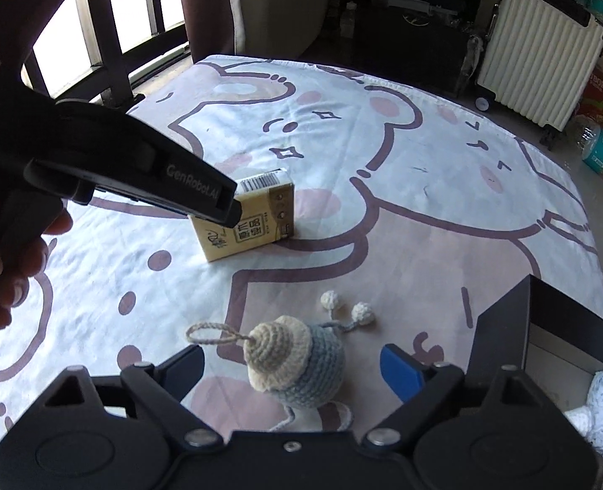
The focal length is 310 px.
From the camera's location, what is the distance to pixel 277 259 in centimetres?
23.6

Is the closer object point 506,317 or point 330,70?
point 506,317

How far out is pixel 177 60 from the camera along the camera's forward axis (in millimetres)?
650

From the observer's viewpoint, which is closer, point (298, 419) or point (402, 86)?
point (298, 419)

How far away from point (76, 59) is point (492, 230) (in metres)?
0.682

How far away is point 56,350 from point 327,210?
258mm

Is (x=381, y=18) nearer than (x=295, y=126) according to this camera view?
No

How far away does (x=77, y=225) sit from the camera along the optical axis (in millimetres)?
253

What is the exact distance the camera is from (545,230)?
285 millimetres

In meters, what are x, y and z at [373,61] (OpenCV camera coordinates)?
(0.222, -0.571, 0.823)

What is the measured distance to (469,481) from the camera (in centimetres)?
3.6

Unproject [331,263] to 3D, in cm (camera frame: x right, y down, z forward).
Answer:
(2.3, 1.4, 23.6)

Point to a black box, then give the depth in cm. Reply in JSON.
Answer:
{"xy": [540, 328], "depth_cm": 18.4}

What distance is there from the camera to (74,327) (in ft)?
0.628

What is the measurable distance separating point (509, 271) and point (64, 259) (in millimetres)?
416

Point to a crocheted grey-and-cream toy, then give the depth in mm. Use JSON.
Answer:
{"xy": [293, 366], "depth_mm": 142}

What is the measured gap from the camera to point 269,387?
143mm

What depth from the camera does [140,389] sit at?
0.218 feet

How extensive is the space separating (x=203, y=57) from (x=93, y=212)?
1.418 feet
